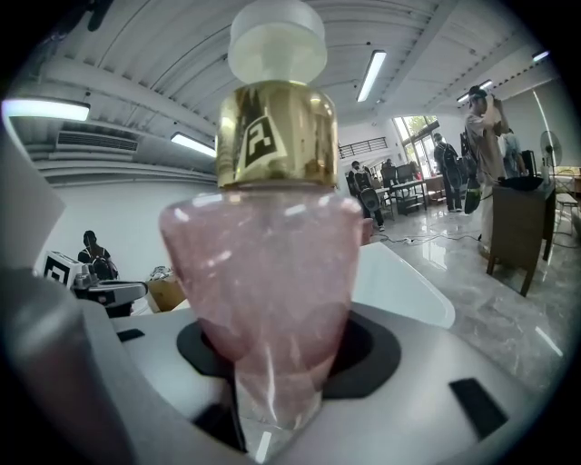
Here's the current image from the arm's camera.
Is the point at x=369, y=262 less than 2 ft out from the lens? no
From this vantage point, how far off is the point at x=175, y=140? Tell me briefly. Around 4.9 ft.
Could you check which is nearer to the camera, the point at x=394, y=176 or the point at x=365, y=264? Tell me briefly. It's the point at x=365, y=264.
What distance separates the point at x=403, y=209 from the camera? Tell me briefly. Roughly 9.9 ft from the viewpoint.
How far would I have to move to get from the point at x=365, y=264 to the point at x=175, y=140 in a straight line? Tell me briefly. Looks like 9.3 ft.
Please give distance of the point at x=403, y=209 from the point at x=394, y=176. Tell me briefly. approx 3.3 ft
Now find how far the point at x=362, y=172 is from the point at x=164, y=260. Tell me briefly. ~15.1 ft
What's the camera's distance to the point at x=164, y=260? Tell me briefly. It's 7.8 ft away.
